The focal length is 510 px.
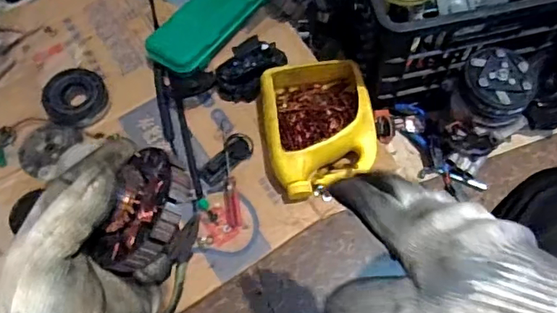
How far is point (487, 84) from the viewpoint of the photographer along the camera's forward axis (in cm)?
72.1

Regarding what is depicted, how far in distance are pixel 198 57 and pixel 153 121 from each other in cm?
15.0

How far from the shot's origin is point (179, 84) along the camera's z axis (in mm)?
982

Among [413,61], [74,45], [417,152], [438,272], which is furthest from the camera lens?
[74,45]

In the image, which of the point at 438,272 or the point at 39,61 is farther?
the point at 39,61

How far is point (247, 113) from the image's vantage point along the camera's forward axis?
0.951 meters

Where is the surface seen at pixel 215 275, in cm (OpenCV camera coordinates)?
(-9.8, 19.2, 83.8)

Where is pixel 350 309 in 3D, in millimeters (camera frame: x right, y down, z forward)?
(42, 89, 289)

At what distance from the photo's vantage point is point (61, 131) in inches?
37.90

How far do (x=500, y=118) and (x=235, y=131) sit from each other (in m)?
0.457

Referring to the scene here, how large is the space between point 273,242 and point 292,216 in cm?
5.3

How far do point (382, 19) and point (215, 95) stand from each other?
0.381 meters

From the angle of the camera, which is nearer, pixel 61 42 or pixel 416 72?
pixel 416 72

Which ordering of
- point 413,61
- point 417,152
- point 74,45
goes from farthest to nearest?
1. point 74,45
2. point 417,152
3. point 413,61

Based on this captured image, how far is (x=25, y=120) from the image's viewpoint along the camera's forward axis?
3.266 feet

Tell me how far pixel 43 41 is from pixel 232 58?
0.403 meters

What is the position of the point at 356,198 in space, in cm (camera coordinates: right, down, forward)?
(5.1, 2.7, 32.3)

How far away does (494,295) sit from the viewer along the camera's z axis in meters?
0.244

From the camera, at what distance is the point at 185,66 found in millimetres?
934

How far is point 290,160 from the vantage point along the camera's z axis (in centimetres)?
80.7

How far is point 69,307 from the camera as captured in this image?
0.282 metres

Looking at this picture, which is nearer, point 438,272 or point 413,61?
point 438,272

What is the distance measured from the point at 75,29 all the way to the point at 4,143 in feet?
0.840
